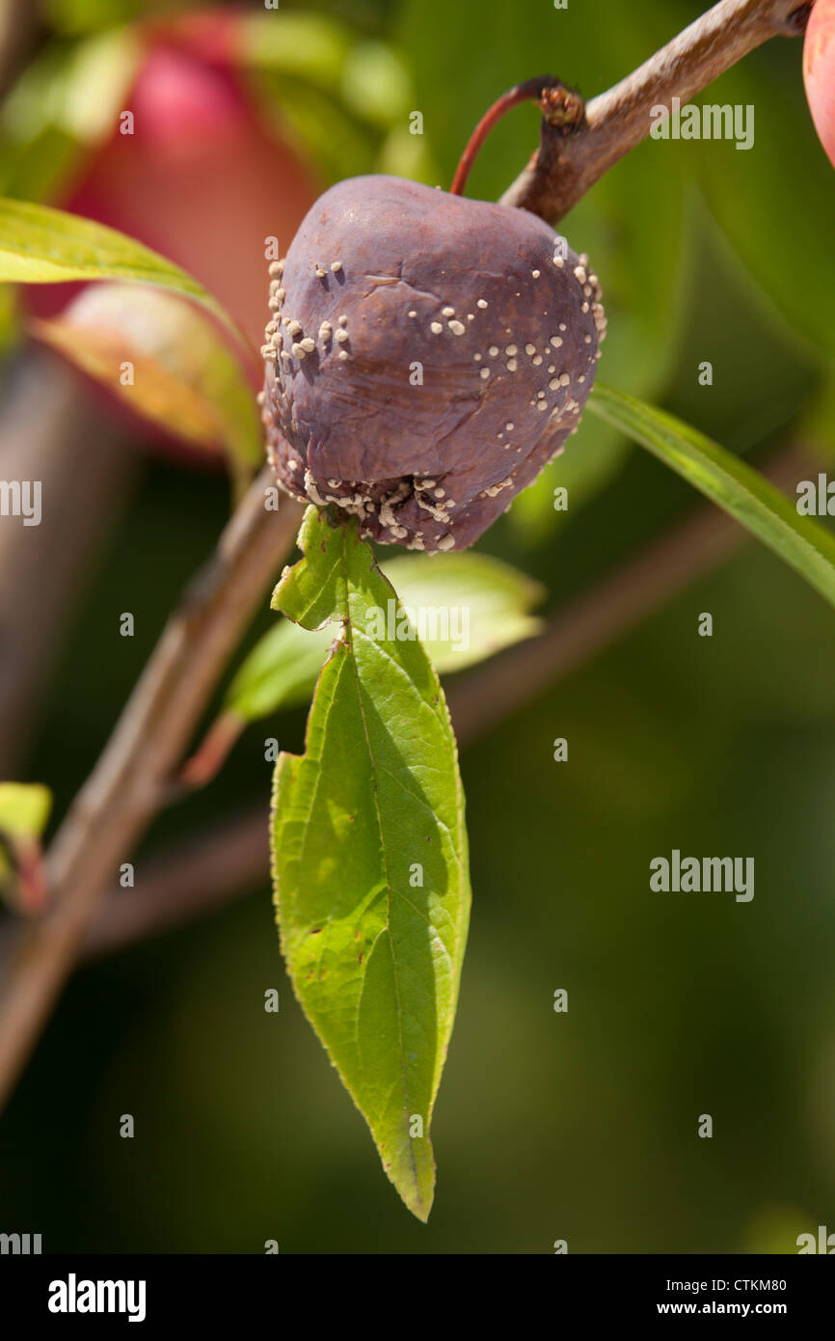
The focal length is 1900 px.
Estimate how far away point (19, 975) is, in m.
0.30
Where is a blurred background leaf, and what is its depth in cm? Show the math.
Position in the image: (162, 367)
Edges: (74, 299), (261, 442)
Apparent span = √((261 − 74)² + (442 − 299)²) = 235 px
True span ≈ 3.4 cm
Depth = focal length × true span ÷ apparent span = 1900 × 3.4 ÷ 235 = 27.5 cm
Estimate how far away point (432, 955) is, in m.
0.21
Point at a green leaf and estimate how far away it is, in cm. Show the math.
Position in the image: (374, 857)
Edges: (353, 519), (422, 1217)
Apparent span = √((422 − 353)² + (1217 − 519)²) = 701 px
True span ≈ 7.7 cm
Depth = focal length × true span ÷ apparent span = 1900 × 7.7 ÷ 701 = 20.9 cm
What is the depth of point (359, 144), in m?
0.37
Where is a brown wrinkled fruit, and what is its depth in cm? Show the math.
Position in the image: (423, 358)
Edges: (375, 538), (467, 200)
Apparent span = √((467 − 375)² + (538 − 200)²) = 350 px
True span ≈ 3.5 cm
Depth = focal length × true span ÷ apparent span = 1900 × 3.5 ÷ 350 = 19.0 cm
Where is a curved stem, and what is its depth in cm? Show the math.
Position in the image: (494, 117)
Edges: (449, 192), (539, 75)
Apparent span = √((539 − 449)² + (192 − 75)²) = 148 px
True span ≈ 1.6 cm
Depth = focal length × true span ÷ apparent span = 1900 × 1.6 ÷ 148 = 20.5 cm
